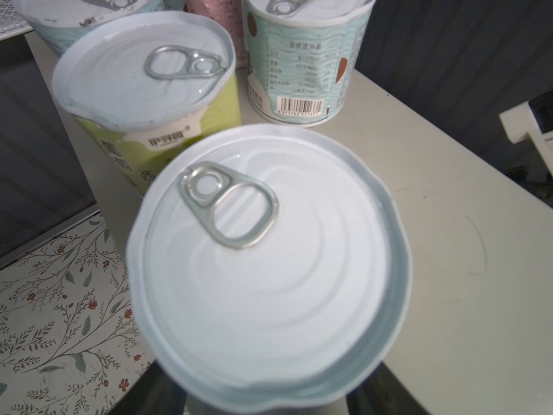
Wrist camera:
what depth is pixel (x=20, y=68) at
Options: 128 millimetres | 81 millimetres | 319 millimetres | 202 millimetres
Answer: 319 millimetres
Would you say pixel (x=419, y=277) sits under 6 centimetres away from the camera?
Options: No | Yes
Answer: No
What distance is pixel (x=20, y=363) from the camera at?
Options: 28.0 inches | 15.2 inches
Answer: 15.2 inches
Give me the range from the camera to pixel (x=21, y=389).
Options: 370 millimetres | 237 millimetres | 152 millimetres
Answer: 370 millimetres
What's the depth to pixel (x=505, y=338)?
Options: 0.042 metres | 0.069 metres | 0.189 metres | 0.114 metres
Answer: 0.114 metres
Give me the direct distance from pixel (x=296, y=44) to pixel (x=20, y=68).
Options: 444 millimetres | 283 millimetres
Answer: 444 millimetres
